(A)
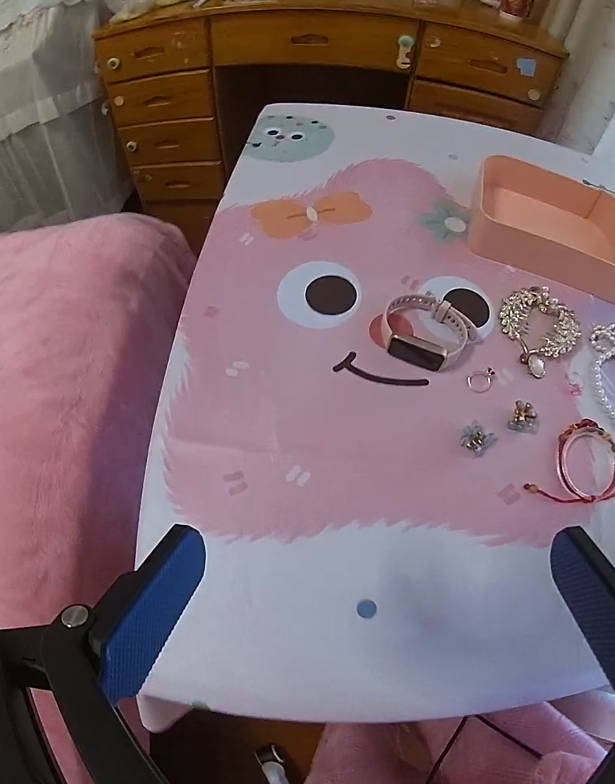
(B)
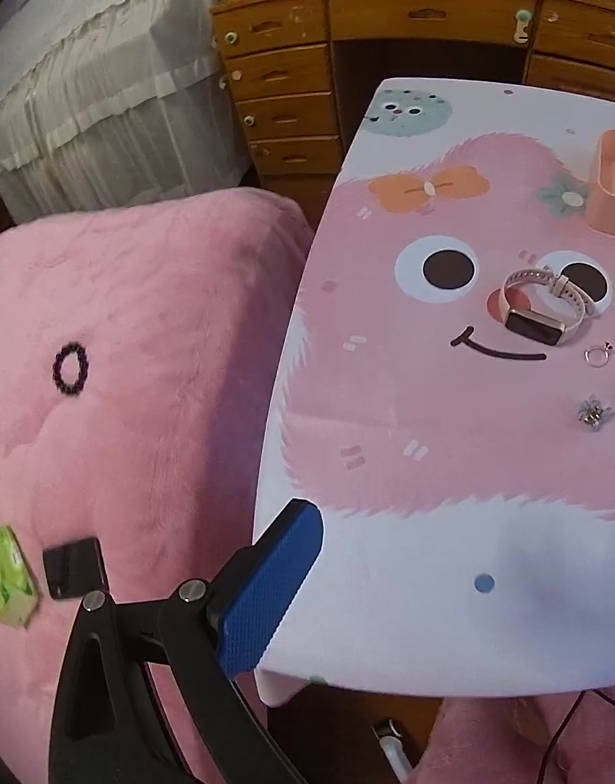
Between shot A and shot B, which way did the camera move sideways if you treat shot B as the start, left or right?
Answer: right
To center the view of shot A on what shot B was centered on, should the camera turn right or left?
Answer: left
